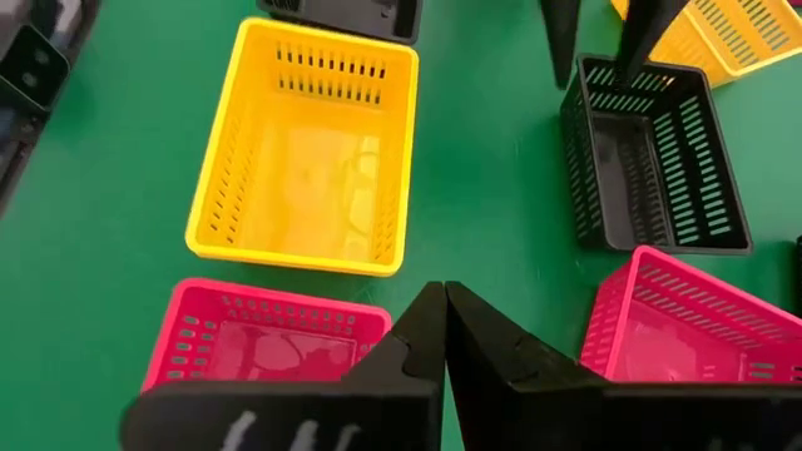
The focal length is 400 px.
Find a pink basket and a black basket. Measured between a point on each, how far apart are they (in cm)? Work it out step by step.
Pink basket: at (681, 330), depth ≈ 30.2 cm
Black basket: at (649, 173), depth ≈ 34.4 cm
Difference in the image plane ≈ 12.4 cm
Depth difference = 34.4 - 30.2 = 4.2 cm
Distance = sqrt(difference in the image plane^2 + depth difference^2) = sqrt(12.4^2 + 4.2^2) = 13.1 cm
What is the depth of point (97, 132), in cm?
28.2
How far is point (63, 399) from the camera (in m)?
0.232
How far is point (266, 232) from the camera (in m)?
0.274
